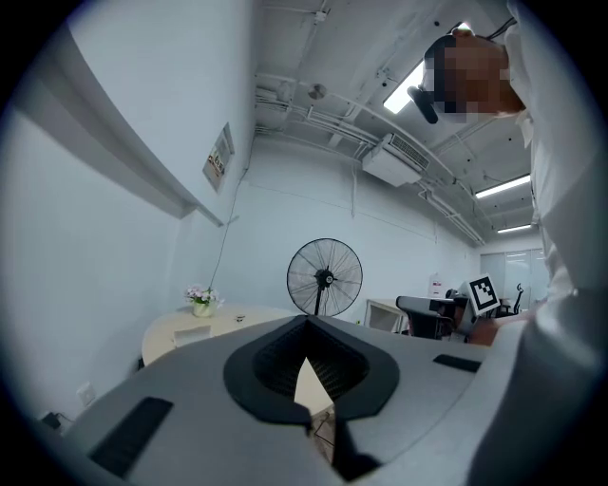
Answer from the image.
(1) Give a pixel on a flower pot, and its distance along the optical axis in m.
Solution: (201, 308), 0.66 metres
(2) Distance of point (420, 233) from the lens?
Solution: 2.59 metres.
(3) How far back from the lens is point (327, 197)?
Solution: 2.12 metres.
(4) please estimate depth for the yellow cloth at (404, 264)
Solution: Yellow cloth not found.
